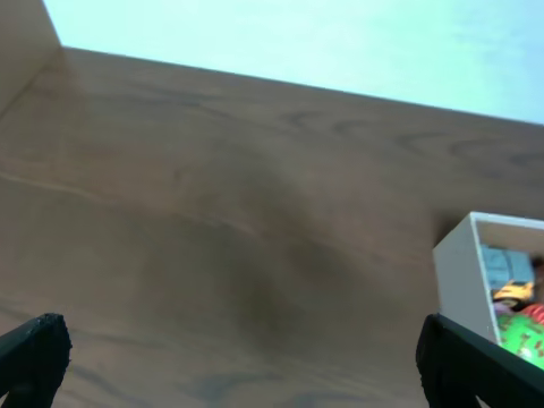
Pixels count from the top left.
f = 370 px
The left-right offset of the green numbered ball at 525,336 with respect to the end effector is 11.3 inches right.
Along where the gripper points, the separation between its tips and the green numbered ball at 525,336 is 7.8 inches.
